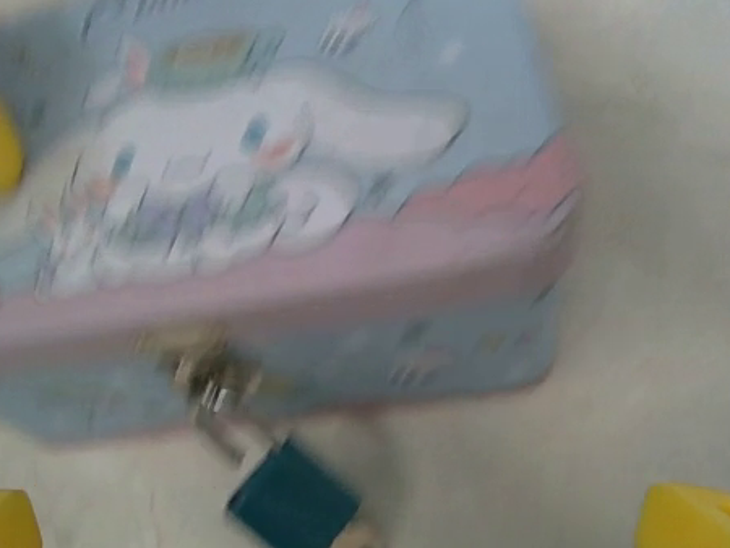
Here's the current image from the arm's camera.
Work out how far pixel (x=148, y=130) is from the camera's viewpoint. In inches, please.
6.3 in.
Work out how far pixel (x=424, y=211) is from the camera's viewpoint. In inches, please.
5.1 in.
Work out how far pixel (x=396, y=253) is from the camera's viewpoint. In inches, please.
4.9 in.
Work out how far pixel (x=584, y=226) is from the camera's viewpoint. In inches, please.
8.2 in.
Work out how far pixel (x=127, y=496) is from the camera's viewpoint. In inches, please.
7.4 in.
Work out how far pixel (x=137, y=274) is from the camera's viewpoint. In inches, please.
5.3 in.
